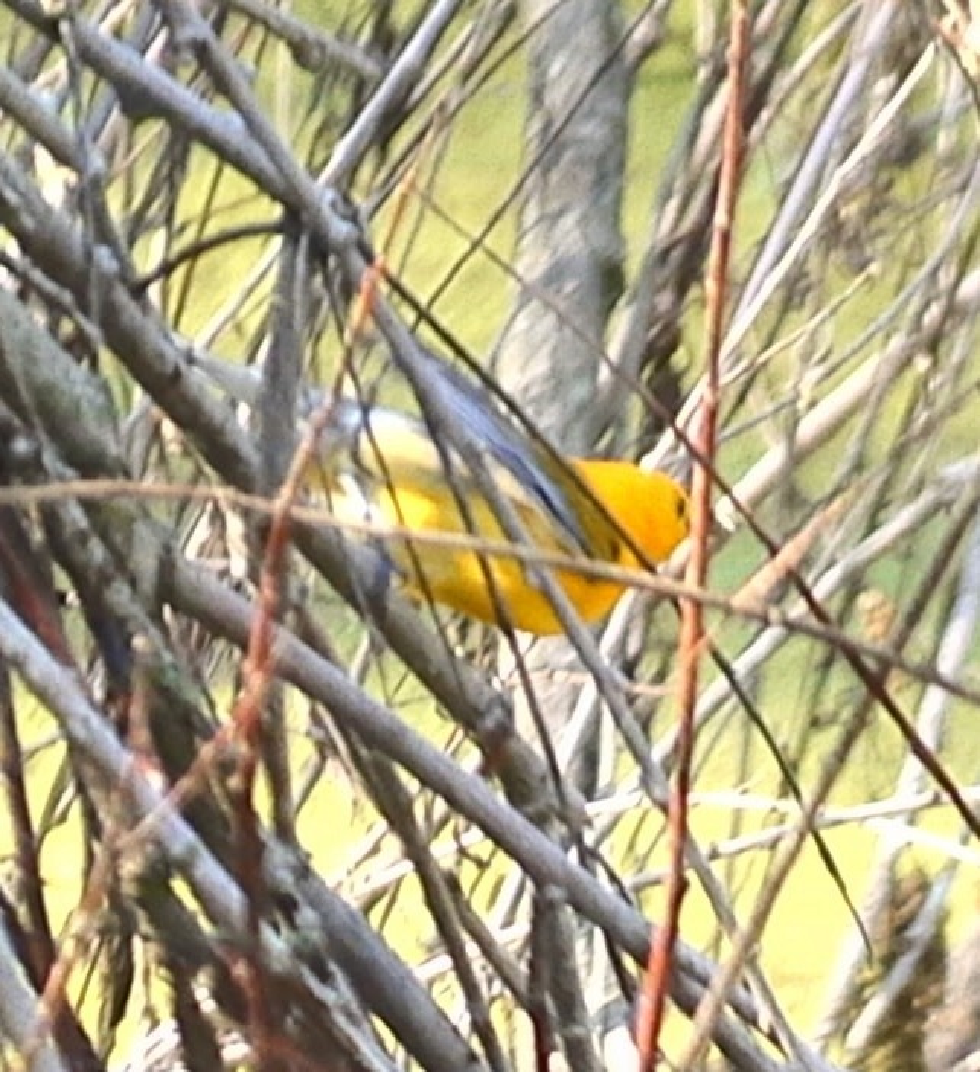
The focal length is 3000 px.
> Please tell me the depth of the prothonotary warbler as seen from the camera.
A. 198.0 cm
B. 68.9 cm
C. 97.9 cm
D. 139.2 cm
B
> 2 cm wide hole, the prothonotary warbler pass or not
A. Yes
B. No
B
